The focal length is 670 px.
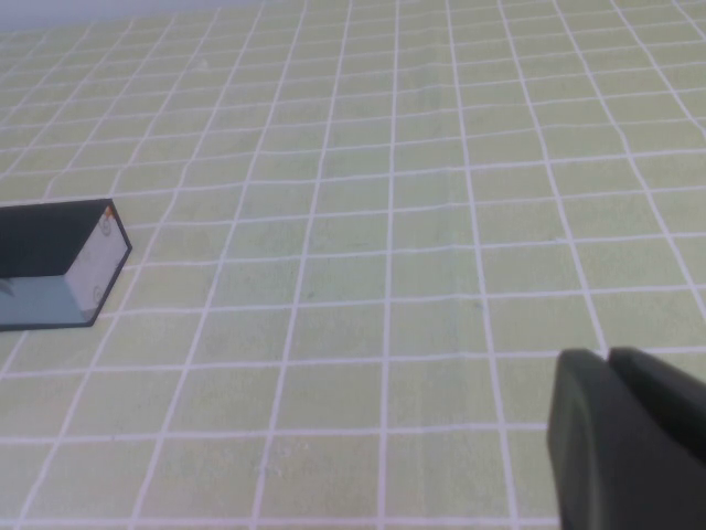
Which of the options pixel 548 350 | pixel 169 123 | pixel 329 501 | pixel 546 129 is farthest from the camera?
pixel 169 123

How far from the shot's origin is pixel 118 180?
49.2 cm

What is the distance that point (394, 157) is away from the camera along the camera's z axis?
0.464 metres

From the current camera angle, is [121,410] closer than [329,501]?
No

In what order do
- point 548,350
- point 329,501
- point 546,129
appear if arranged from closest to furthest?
1. point 329,501
2. point 548,350
3. point 546,129

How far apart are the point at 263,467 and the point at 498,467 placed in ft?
0.323

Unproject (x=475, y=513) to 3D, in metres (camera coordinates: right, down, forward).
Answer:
(0.048, 0.091, 0.260)

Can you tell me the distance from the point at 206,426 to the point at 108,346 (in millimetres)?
87

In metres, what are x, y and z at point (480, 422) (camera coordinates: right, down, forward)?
(0.056, 0.062, 0.291)

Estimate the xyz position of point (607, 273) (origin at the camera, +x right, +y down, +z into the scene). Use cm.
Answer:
(13.3, -0.3, 35.1)

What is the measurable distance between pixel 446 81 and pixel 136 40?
0.358m

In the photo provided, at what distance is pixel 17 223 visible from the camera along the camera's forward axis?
37.6 cm

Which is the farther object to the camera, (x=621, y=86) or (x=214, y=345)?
(x=621, y=86)

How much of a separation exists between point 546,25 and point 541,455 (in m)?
0.440

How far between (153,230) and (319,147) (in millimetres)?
134

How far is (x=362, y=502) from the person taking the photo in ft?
0.882

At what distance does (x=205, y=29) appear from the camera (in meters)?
0.702

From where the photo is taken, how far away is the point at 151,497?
283 millimetres

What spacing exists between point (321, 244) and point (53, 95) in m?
0.377

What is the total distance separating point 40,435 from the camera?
1.039 feet

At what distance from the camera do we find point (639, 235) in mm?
370

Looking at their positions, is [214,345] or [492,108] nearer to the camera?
[214,345]

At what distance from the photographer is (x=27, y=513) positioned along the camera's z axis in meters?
0.285
